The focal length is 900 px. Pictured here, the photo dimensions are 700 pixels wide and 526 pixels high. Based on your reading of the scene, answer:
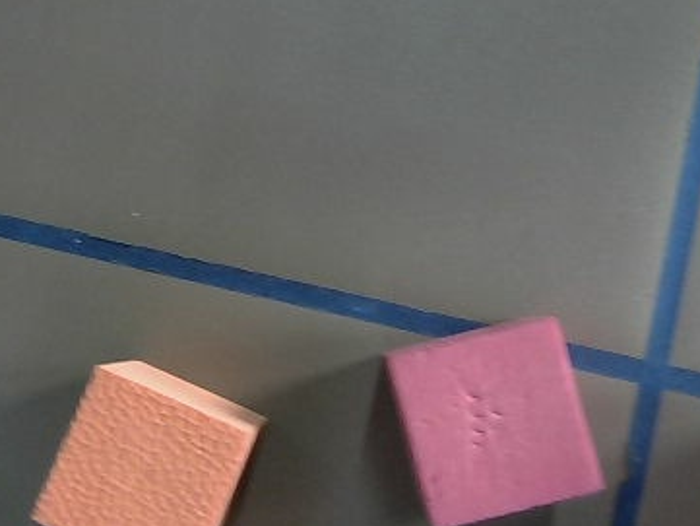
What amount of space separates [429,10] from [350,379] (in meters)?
0.16

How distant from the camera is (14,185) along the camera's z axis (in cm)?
37.9

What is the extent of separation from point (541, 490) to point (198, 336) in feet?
0.49

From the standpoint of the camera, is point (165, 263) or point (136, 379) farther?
point (165, 263)

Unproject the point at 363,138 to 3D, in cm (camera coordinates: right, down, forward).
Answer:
(0.6, -5.2, 38.0)

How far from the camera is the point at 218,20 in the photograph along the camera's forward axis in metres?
0.39

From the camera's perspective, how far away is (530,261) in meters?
0.38

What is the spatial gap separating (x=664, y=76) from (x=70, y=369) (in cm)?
27.7

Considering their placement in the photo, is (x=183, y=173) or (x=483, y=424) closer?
(x=483, y=424)

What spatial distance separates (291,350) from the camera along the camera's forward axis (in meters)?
0.37

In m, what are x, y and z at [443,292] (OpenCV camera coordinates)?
(0.038, 0.012, 0.375)

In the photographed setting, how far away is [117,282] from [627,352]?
21.3 cm

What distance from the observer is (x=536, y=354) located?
0.32 meters

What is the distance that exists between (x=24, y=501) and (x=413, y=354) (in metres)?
0.18

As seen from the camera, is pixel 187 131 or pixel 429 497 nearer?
pixel 429 497

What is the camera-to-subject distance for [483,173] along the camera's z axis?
37.9 cm

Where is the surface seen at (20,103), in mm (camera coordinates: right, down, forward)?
(-143, -69, 382)

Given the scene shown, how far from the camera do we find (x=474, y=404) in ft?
1.03

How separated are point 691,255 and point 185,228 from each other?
8.24 inches

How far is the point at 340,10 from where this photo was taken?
0.39 m

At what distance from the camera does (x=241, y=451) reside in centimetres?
31.2
